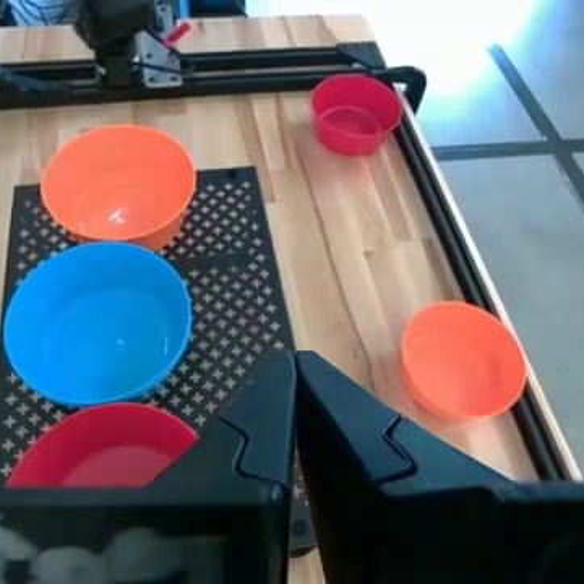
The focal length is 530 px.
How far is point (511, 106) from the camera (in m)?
2.112
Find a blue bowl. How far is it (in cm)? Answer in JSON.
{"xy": [98, 315], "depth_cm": 38.7}
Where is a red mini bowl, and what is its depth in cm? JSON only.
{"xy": [357, 106], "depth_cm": 73.6}
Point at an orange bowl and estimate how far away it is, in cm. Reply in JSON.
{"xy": [119, 179], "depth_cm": 46.4}
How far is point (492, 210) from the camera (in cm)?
179.2
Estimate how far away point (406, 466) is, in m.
0.063
